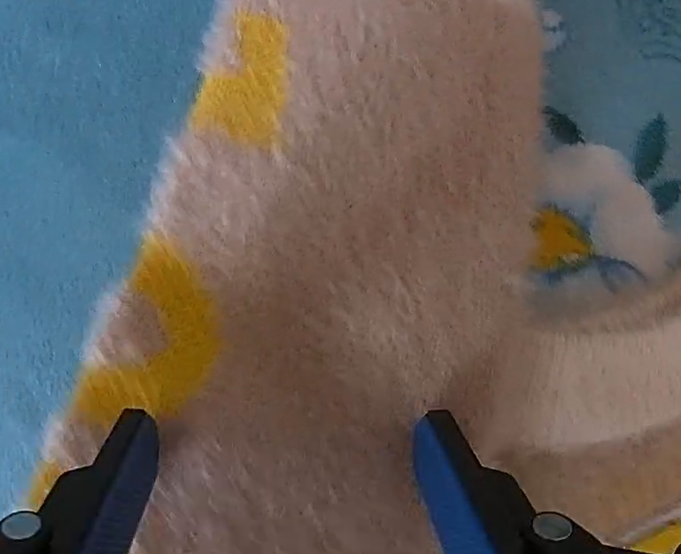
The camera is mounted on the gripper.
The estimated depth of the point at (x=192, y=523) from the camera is 12 cm.
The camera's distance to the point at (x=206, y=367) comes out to 13 cm.
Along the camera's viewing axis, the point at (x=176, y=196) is 13 cm out.
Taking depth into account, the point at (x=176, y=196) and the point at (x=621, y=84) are 14 cm apart.
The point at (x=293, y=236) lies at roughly 13 cm from the camera.
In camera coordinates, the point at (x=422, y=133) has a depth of 13 cm.
